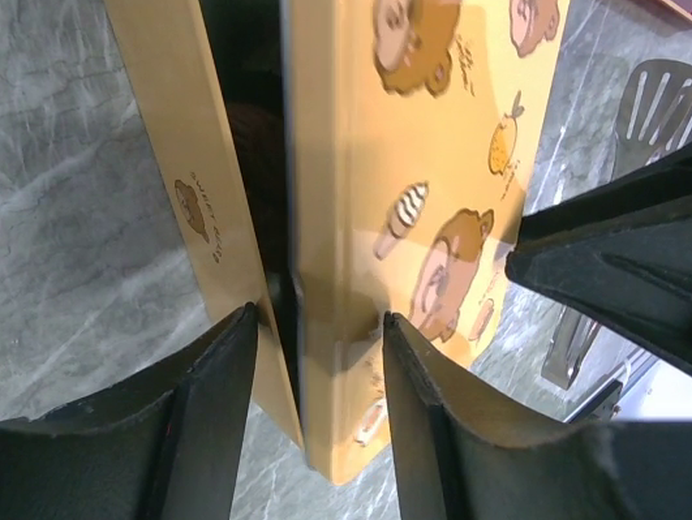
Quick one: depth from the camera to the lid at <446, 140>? I'd say 5.5 inches.
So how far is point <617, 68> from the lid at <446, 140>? 10.5 inches or so.
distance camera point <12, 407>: It's roughly 6.1 inches from the lens.
